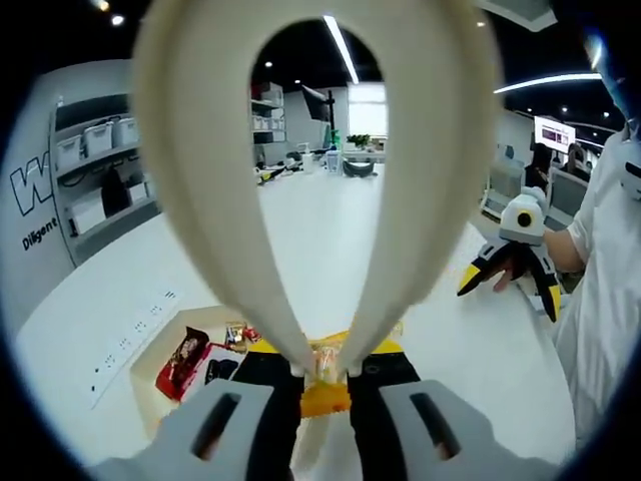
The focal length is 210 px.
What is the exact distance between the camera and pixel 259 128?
3.24 meters

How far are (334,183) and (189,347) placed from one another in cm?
85.4

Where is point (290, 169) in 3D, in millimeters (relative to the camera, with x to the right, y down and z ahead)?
(-220, -446, 1299)

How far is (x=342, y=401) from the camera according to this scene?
0.09 m

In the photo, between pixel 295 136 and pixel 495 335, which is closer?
pixel 495 335

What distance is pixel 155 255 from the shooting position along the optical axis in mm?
399

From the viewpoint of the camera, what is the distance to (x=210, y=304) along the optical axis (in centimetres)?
26.9

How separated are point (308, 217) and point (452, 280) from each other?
1.251ft

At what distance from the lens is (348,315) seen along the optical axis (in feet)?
0.83

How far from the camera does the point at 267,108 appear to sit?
11.537 feet

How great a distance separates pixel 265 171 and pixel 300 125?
3.58 meters

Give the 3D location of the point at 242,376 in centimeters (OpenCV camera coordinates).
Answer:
(-3.2, 5.3, 6.5)

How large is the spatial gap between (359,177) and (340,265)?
790 millimetres

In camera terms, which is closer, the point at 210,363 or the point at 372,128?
the point at 210,363

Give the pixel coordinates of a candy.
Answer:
(323, 363)

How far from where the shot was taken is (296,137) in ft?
13.33

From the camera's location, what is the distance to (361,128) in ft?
13.64

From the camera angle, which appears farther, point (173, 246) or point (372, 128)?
point (372, 128)
